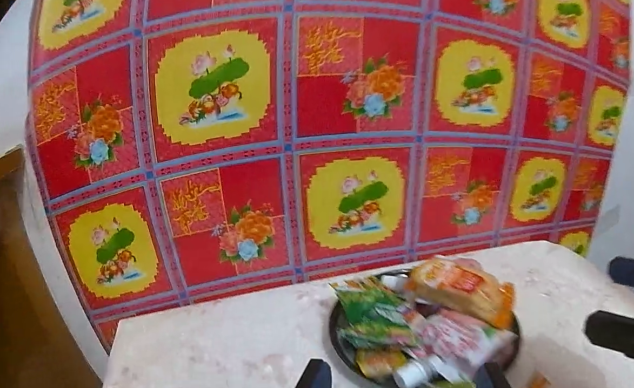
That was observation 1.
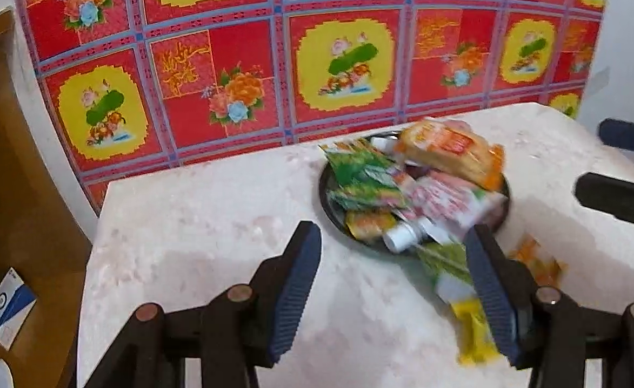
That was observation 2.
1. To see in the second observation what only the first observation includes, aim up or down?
up
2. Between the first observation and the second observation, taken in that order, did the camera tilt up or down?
down
